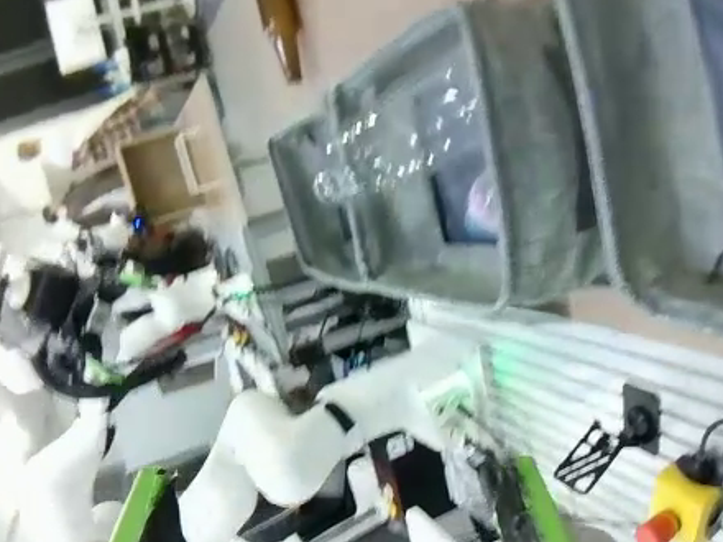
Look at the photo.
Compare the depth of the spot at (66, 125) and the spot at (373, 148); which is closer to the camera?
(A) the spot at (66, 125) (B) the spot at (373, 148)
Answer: B
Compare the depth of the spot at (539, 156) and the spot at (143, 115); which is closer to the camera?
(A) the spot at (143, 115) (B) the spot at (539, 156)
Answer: B
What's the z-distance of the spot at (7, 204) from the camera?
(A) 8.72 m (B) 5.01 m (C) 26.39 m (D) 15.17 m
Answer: B
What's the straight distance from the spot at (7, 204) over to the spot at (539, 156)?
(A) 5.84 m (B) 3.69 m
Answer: A
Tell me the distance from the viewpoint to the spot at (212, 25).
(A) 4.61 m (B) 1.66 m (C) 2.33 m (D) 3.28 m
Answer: A
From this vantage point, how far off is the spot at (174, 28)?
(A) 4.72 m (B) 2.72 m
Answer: A
